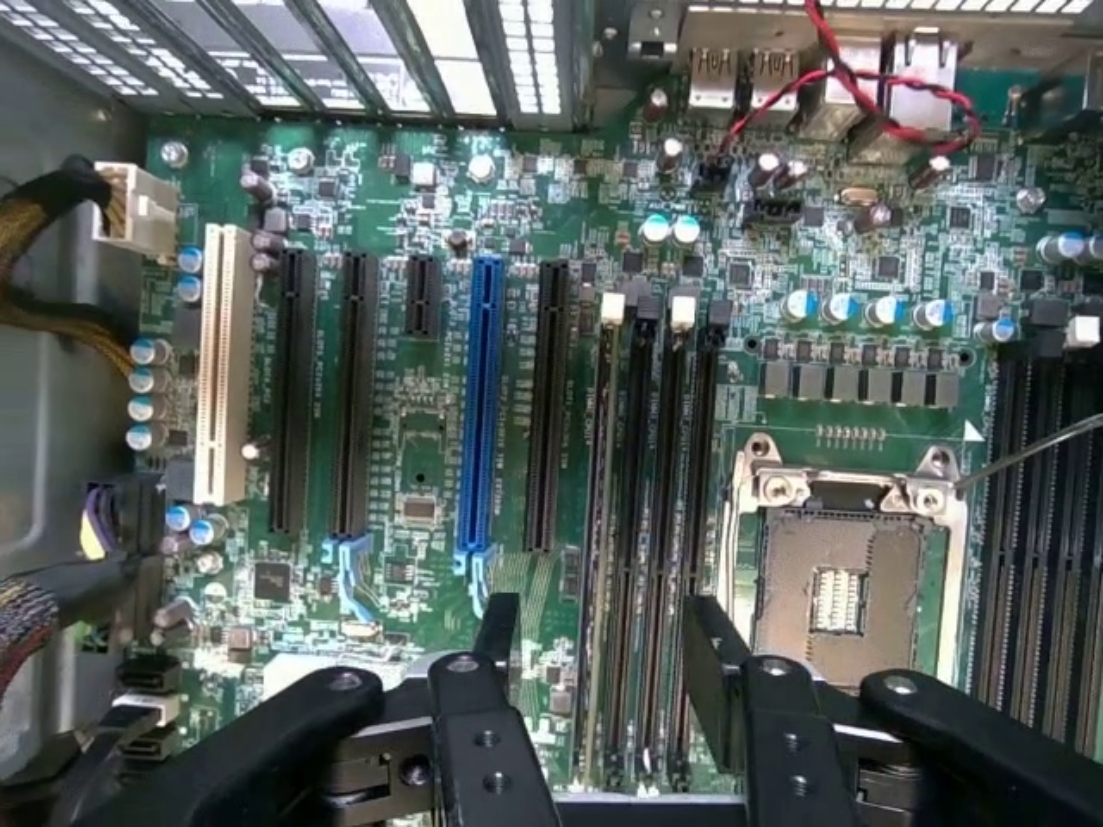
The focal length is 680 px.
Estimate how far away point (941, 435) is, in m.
0.21
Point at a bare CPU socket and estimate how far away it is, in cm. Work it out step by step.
Position in the image: (843, 586)
Edges: (760, 592), (916, 607)
Apparent size = √((916 − 760)² + (607 − 592)²) = 157 px
Physical size ≈ 4.9 cm
Depth = focal length × physical size ÷ apparent size = 680 × 4.9 ÷ 157 = 21.2 cm
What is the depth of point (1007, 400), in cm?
20.6
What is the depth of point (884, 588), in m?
0.21
